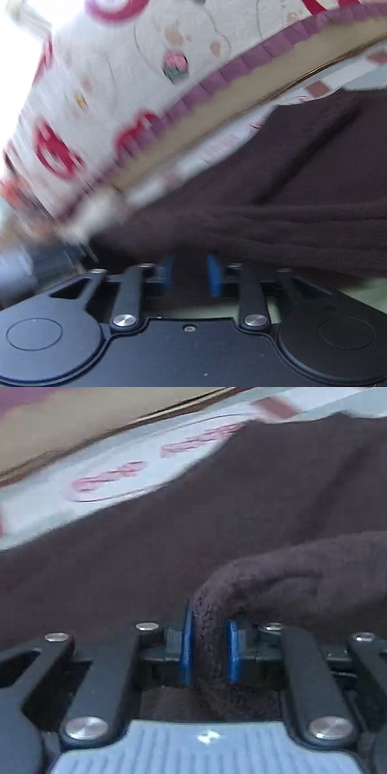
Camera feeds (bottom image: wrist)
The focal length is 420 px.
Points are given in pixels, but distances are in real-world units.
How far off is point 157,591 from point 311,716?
274 mm

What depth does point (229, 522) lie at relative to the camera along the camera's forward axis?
1.227 ft

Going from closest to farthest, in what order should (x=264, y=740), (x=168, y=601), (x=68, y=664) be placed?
(x=264, y=740)
(x=68, y=664)
(x=168, y=601)

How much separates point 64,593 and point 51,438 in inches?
8.51

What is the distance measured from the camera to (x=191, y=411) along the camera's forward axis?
1.756ft

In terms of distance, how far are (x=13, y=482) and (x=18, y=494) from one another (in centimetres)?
1.7

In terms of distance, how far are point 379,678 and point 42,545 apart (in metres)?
0.367

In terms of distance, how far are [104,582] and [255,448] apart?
0.719 ft

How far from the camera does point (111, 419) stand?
1.613 ft

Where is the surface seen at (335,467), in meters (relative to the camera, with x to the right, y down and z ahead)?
(0.146, -0.113, 0.401)

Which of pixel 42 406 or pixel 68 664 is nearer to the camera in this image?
pixel 68 664

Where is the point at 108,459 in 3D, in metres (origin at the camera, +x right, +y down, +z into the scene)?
(-0.107, -0.148, 0.497)

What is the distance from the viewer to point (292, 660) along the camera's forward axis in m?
0.092

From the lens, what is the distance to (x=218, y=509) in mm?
389

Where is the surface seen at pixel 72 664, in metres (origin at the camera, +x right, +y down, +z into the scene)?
(-0.028, 0.020, 0.094)

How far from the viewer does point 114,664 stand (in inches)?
3.55

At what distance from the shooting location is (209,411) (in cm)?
54.5

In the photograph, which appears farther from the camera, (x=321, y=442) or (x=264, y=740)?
(x=321, y=442)

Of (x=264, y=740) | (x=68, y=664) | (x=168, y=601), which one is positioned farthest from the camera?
(x=168, y=601)

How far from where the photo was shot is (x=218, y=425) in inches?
20.66

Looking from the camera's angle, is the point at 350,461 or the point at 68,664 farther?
the point at 350,461

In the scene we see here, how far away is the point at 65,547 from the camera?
387 mm

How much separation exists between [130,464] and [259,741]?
1.523 feet
